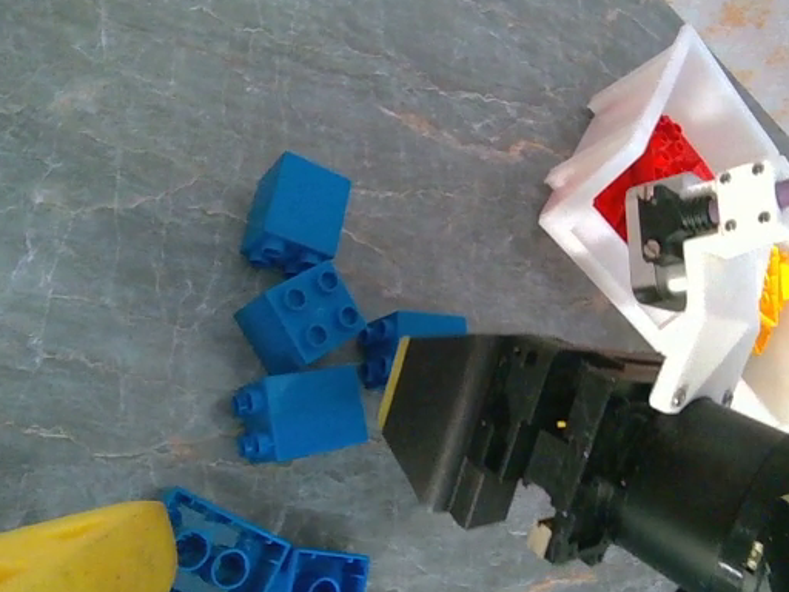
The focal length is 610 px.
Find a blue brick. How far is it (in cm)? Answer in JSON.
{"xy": [296, 322], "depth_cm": 23.0}
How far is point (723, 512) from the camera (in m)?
0.159
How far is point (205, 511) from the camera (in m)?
0.211
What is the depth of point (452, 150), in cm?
35.3
